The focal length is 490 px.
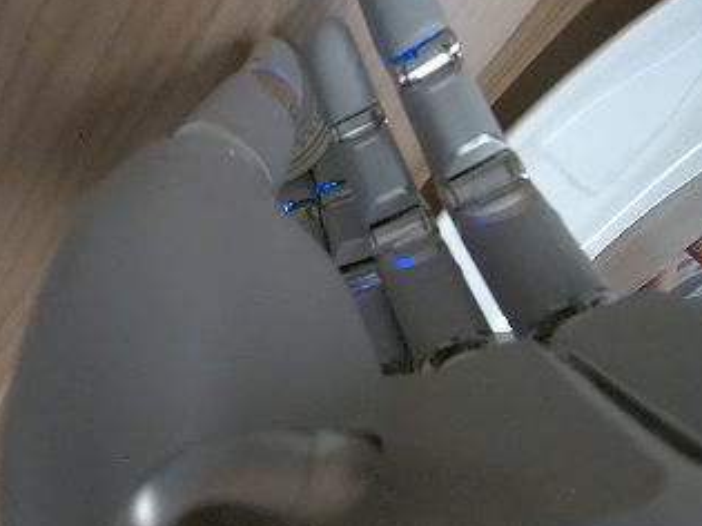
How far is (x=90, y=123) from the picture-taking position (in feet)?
0.359

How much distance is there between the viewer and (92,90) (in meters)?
0.105

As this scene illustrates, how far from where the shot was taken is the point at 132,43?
4.07 inches

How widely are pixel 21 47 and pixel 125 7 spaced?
24mm

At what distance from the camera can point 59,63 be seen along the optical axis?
0.097 meters

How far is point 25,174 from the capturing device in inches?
4.26

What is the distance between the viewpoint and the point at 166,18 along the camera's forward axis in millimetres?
104

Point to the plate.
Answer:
(660,108)

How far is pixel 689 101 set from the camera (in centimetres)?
26.0

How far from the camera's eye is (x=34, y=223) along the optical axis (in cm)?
11.8

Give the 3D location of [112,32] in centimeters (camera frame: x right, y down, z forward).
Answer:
(-5.2, -4.7, 9.9)

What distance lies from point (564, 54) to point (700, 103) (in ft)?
0.349

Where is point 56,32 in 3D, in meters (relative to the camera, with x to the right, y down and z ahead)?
(-0.062, -0.045, 0.092)
